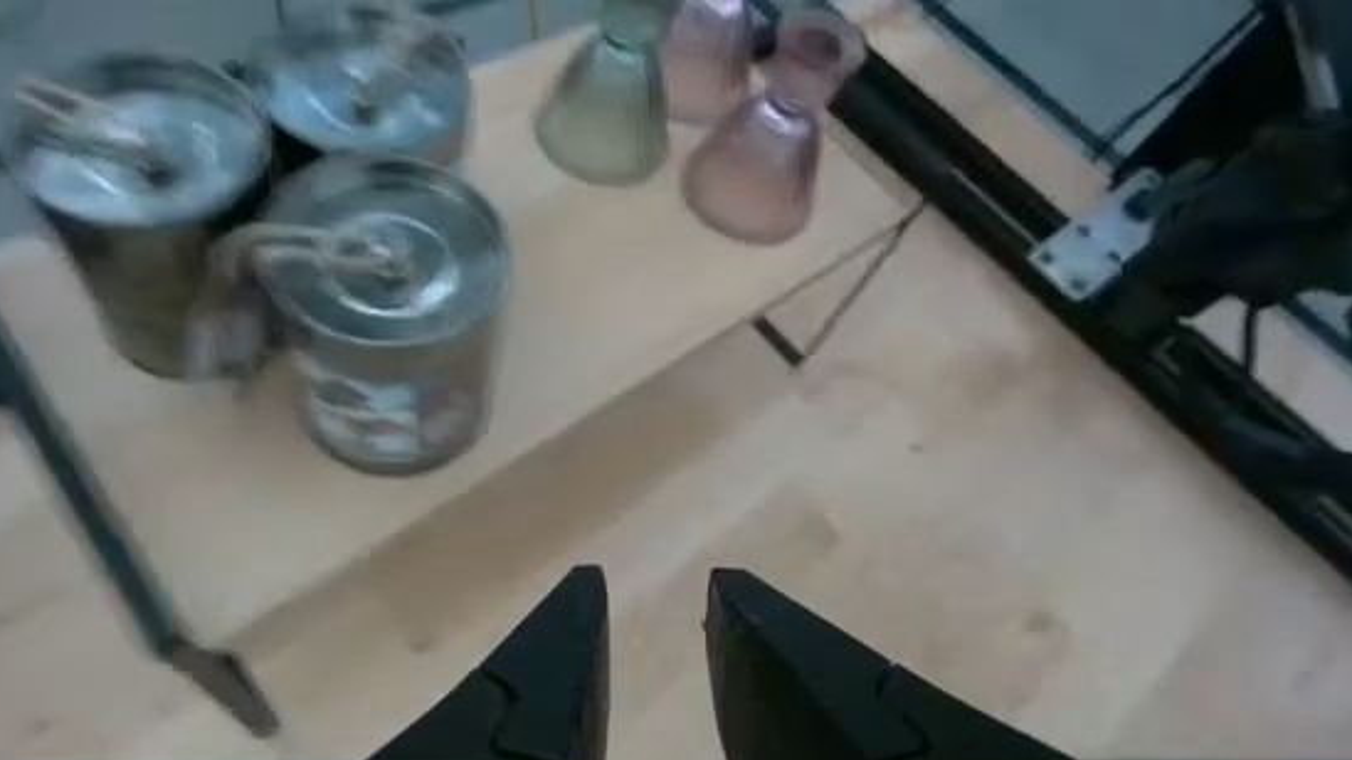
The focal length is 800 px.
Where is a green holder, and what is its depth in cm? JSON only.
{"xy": [605, 99], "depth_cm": 37.4}
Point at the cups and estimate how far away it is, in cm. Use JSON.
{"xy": [383, 312], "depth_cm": 23.4}
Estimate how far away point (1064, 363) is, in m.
0.60
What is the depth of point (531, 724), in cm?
6.5
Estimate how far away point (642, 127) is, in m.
0.38
